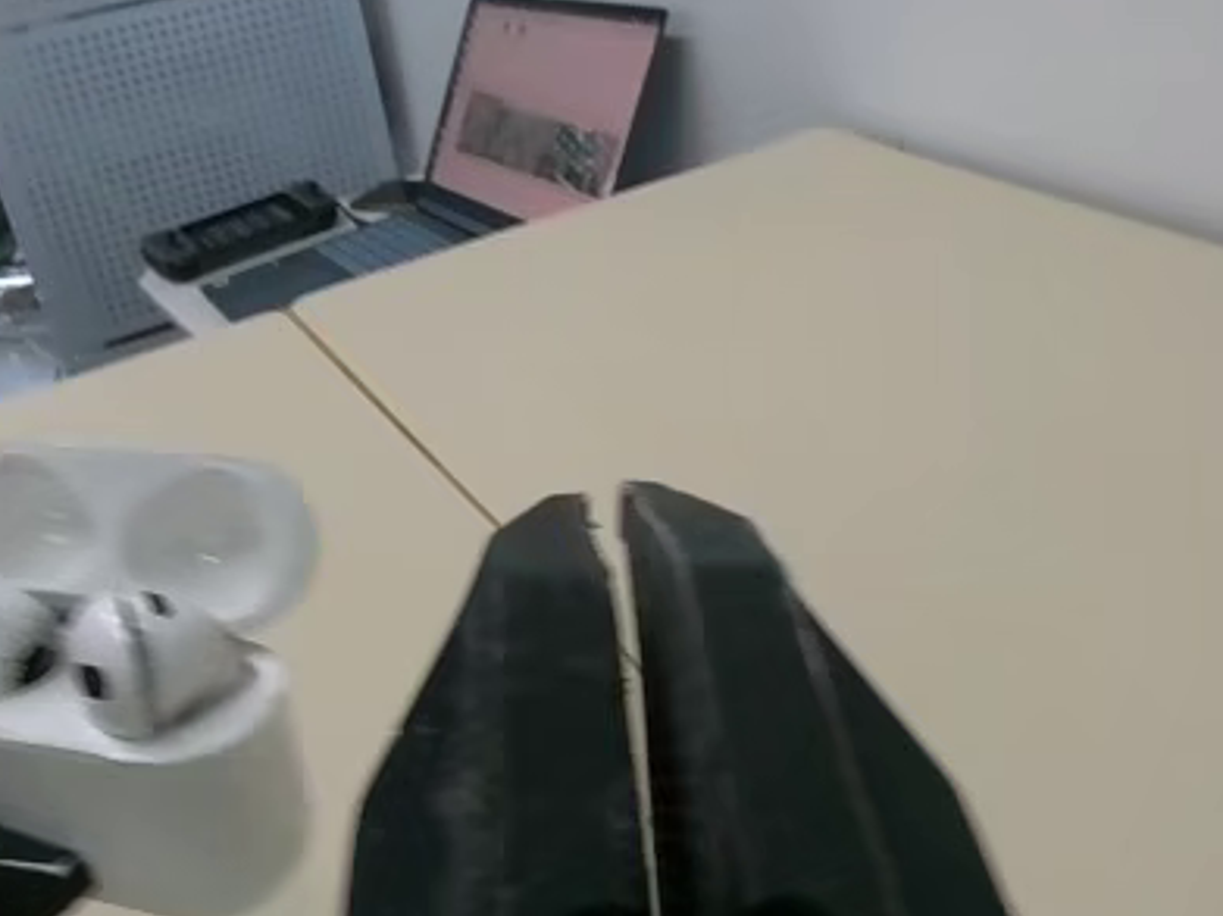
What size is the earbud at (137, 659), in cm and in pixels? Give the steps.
True span ≈ 1.7 cm
Edges: (78, 689), (213, 622)
Span in pixels = √((213 − 78)² + (689 − 622)²) = 151 px
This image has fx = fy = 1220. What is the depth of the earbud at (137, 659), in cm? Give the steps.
Depth = focal length × true span / span in pixels = 1220 × 1.7 / 151 = 13.7 cm
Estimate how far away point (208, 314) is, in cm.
118.4
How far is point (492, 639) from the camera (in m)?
0.071
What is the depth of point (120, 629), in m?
0.135
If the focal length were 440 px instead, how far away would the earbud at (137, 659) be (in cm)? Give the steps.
Depth = focal length × true span / span in pixels = 440 × 1.7 / 151 = 5.0 cm
